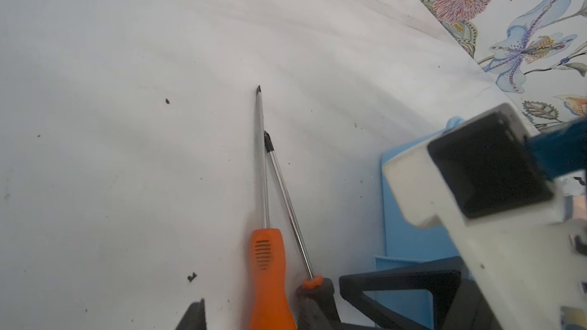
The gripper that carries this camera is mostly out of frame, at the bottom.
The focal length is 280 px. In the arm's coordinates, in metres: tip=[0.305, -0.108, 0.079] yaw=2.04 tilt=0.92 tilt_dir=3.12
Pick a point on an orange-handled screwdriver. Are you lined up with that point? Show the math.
Orange-handled screwdriver: at (269, 305)
Going straight down, the gripper lands at: (181, 296)
Error right in the image ≈ 0.044 m
Error up in the image ≈ -0.006 m
Image right, in the arm's axes = (cos(yaw), sin(yaw)) = (cos(2.04), sin(2.04)) = (-0.452, 0.892)
Image up, in the arm's axes = (-sin(yaw), cos(yaw)) = (-0.892, -0.452)
Move = error right × image right + error up × image up = 0.044 × (-0.452, 0.892) + (-0.006) × (-0.892, -0.452) = (-0.015, 0.042) m
Goal = tip + move = (0.305, -0.108) + (-0.015, 0.042) = (0.290, -0.066) m
Length of the move = √((-0.015)² + 0.042²) = 0.045 m
Lined up (within 0.02 m)? 0.045 ≥ 0.02, so no
